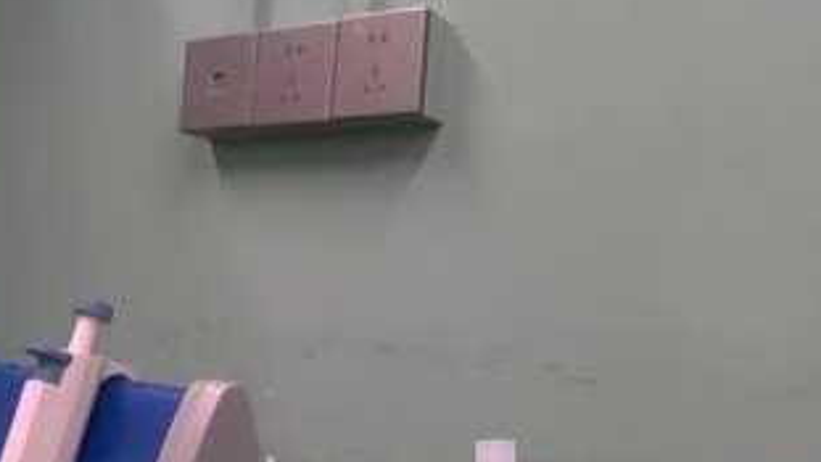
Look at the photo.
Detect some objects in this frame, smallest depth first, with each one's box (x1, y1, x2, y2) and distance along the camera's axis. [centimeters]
pink wall socket: [333, 8, 430, 121], 84.0 cm
pink wall socket: [251, 21, 338, 127], 88.8 cm
pink wall socket: [180, 32, 259, 135], 93.6 cm

